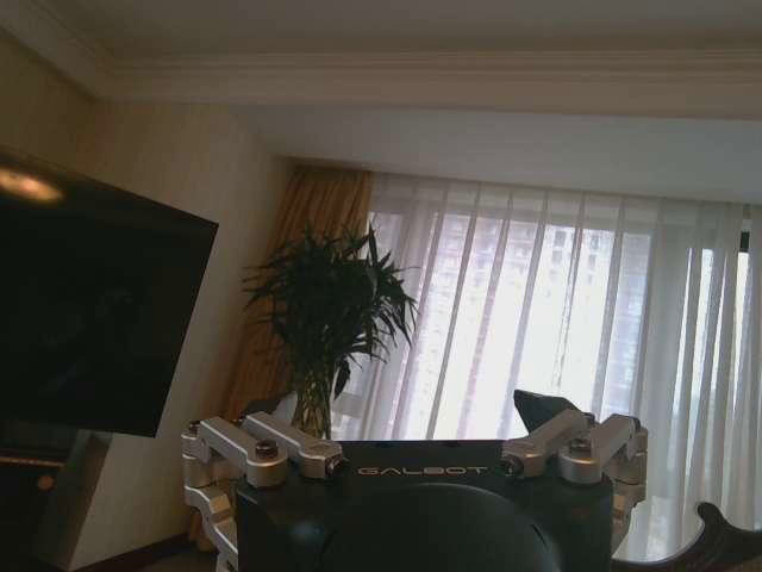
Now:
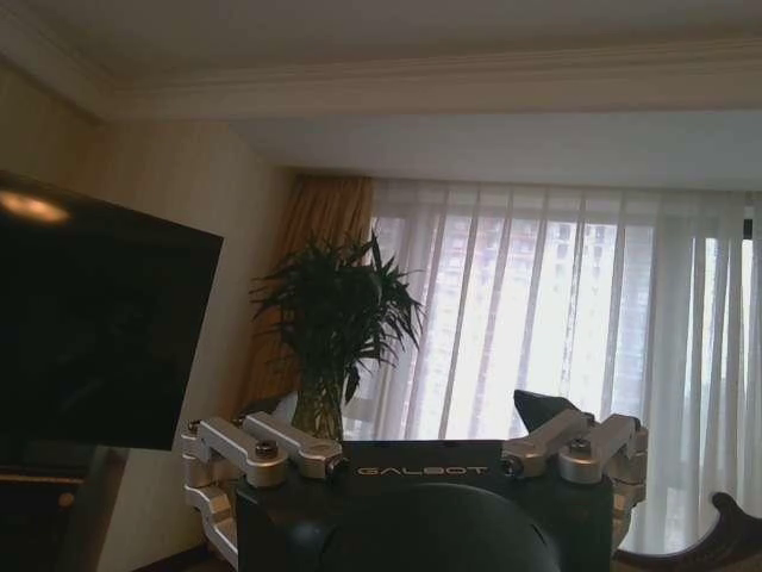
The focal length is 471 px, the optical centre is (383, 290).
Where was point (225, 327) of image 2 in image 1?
[216, 315]
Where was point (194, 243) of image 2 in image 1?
[189, 228]
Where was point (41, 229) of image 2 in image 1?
[33, 208]
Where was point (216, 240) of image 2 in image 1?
[210, 226]
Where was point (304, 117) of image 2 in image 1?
[306, 106]
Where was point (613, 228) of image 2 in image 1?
[611, 235]
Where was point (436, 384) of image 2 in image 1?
[426, 382]
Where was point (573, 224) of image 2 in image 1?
[570, 230]
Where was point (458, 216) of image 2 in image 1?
[457, 215]
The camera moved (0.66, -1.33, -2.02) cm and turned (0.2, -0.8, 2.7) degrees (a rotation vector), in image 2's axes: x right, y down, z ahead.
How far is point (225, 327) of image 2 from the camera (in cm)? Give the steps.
Same point in image 1: (216, 315)
Lens distortion: small
Corrected for the turn = (216, 315) rotated by (-0.2, 0.8, -2.7) degrees = (225, 324)
Disparity in y = 324 - 327 = -3 px, too small to triangulate
Estimated depth ≈ 249.3 cm
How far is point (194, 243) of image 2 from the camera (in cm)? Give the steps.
Same point in image 1: (189, 228)
Lens distortion: small
Corrected for the turn = (189, 228) rotated by (-0.2, 0.8, -2.7) degrees = (194, 239)
Disparity in y = 239 - 243 = -4 px, too small to triangulate
Estimated depth ≈ 199.7 cm
